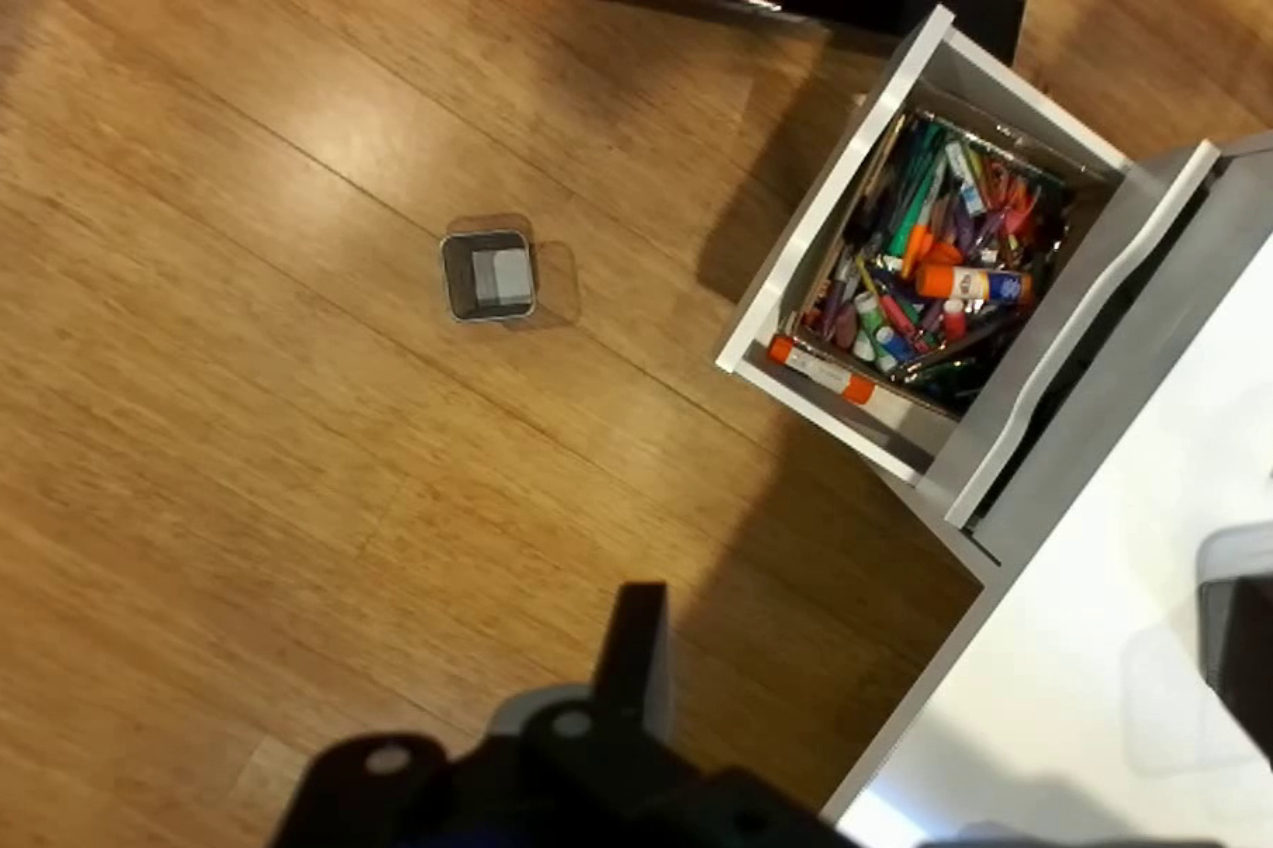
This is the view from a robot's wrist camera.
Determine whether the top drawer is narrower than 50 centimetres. yep
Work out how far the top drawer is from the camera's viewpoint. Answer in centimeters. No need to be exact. around 84 centimetres
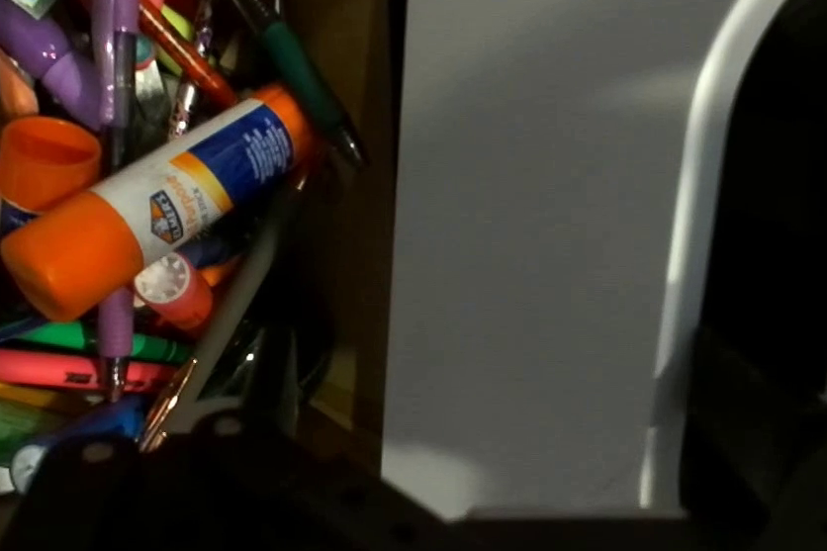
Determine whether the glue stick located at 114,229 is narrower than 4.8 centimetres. yep
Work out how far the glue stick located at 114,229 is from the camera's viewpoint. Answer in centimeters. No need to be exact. around 19 centimetres
